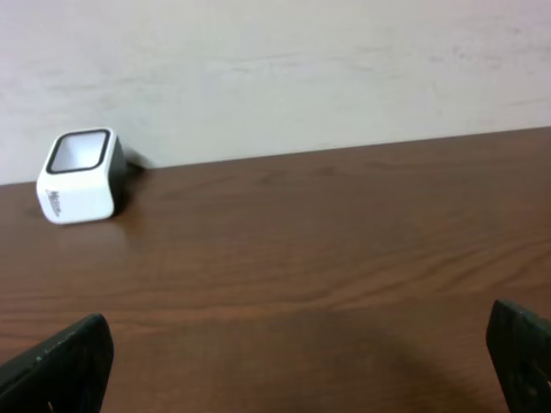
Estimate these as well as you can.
Query: gripper has to go left to reach the scanner?
Result: yep
Query: What forward advance puts the fingertips level with the scanner?
Result: about 0.350 m
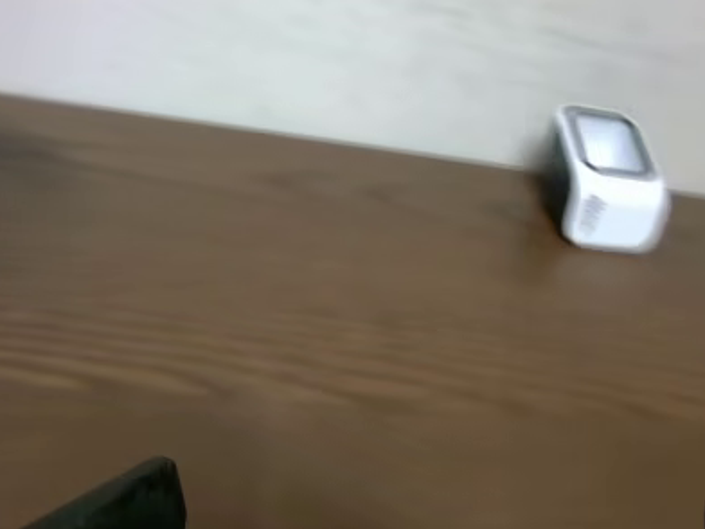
Query: gripper has to go left to reach the blurred scanner?
Result: nope
Query: What forward advance puts the fingertips level with the blurred scanner?
Result: about 0.404 m
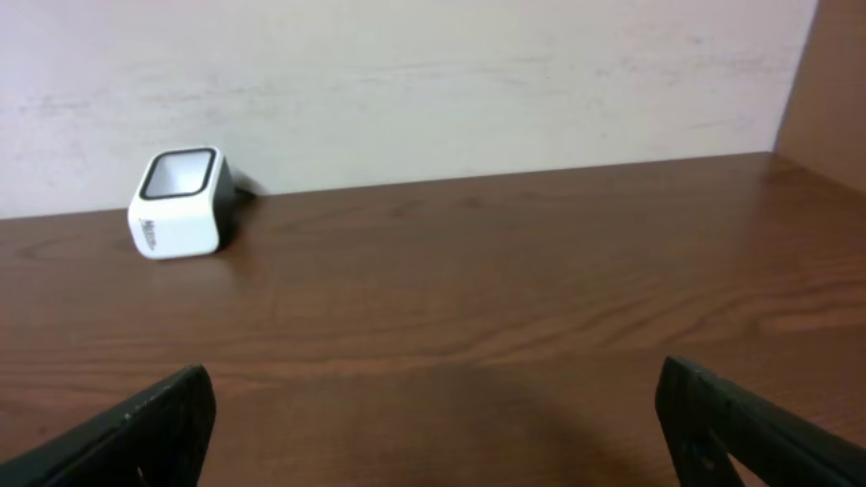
Query: gripper has to go left to reach the white scanner?
Result: yep
Query: What forward advance puts the fingertips level with the white scanner?
Result: about 0.349 m
